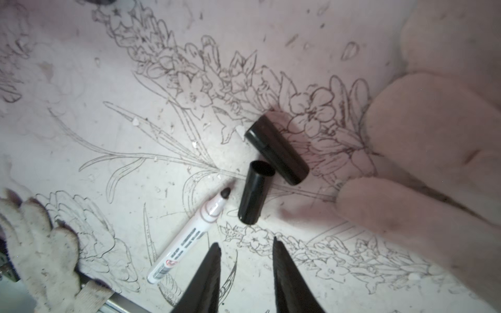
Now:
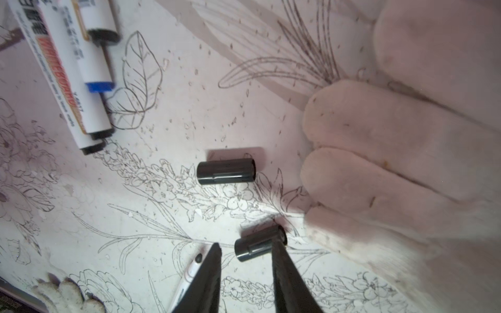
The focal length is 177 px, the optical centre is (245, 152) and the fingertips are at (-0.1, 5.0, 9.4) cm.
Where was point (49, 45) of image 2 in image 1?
out of view
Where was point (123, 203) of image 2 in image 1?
[127, 103]
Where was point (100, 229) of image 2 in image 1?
[86, 139]
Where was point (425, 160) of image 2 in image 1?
out of view
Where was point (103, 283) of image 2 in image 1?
[81, 211]
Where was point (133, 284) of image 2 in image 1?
[121, 217]
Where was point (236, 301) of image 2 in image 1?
[253, 254]
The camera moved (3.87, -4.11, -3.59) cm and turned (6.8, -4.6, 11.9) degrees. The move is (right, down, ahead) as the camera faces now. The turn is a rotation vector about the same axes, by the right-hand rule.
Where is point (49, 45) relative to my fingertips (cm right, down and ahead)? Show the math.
Same point in image 1: out of view, so can't triangulate
Depth ≈ 11.0 cm
Right of the camera ≈ -12.3 cm
Down from the camera ≈ -6.3 cm
Offset = (right, down, depth) - fingertips = (-12.3, -6.3, 11.0) - (-0.1, 5.0, 9.4) = (-12.2, -11.3, 1.6) cm
Between the fingers? no
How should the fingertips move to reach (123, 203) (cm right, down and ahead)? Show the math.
Same point in image 1: (127, 103)
Lens distortion: small, but non-square pixels can throw off triangulation
Depth ≈ 15.1 cm
Right of the camera ≈ -10.5 cm
Down from the camera ≈ 4.1 cm
Offset = (right, down, depth) - fingertips = (-10.5, 4.1, 15.1) - (-0.1, 5.0, 9.4) = (-10.4, -0.9, 5.7) cm
Between the fingers? no
